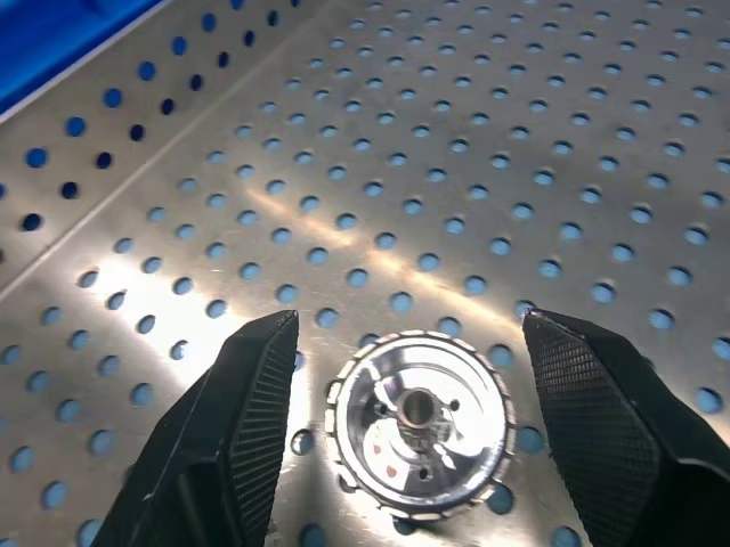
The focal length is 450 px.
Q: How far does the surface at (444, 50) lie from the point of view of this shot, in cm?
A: The surface at (444, 50) sits about 19.8 centimetres away.
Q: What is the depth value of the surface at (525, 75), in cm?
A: 18.2 centimetres from the camera.
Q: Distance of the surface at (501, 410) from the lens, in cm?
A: Looks like 11.3 centimetres.
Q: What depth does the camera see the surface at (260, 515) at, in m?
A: The depth is 0.073 metres.
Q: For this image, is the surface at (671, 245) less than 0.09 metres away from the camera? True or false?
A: false
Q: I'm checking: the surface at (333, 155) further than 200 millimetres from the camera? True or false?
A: false
